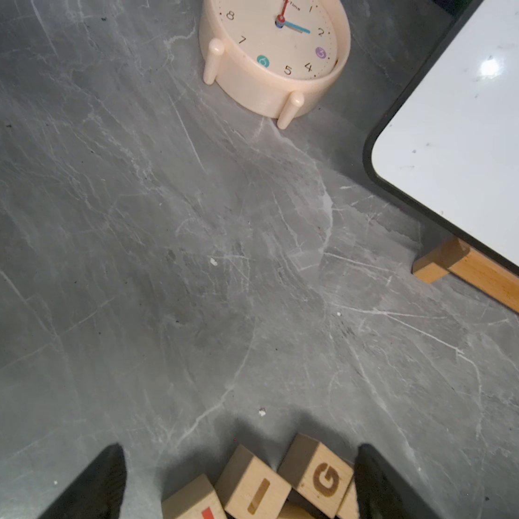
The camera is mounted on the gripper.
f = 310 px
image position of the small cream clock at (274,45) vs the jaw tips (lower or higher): higher
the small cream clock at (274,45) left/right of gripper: right
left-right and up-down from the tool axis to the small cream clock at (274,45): 2.3 cm right, then 13.2 cm up
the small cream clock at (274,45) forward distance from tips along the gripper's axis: 23.7 cm
